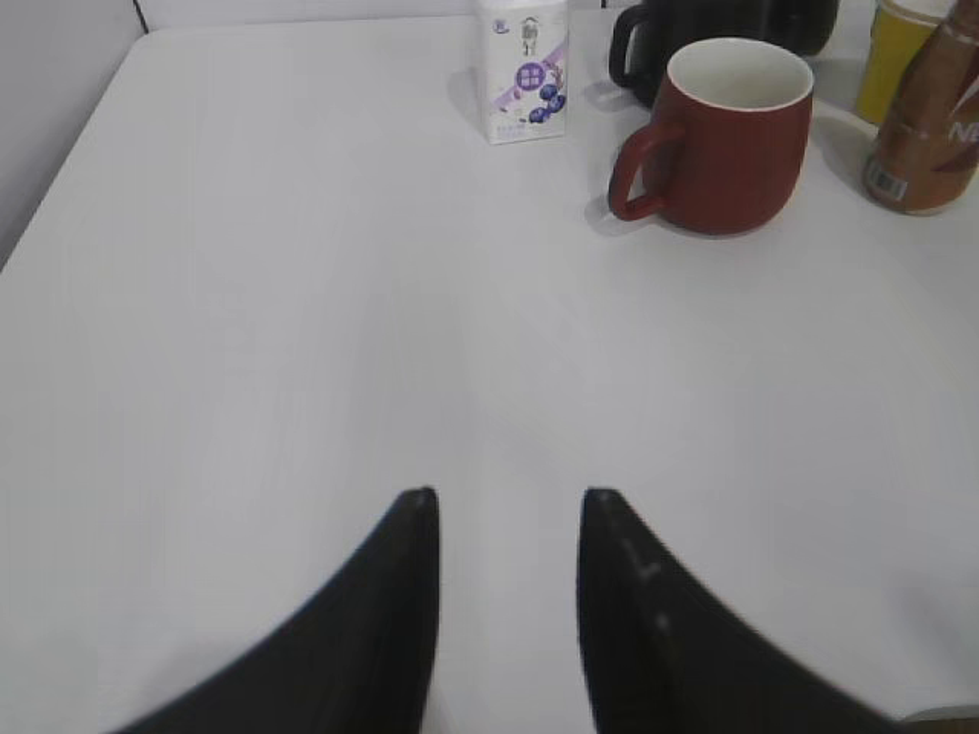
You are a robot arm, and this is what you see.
Could you estimate the x, y, z coordinates of the red cup relative to the camera? I'd like them in metres, and the axes are x right, y down, z forward. -> (0.122, -0.100, 0.401)
What is the 3D position of the handle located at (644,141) relative to the camera, given as x, y, z in metres with axes x right, y down, z forward? -> (0.083, -0.107, 0.407)
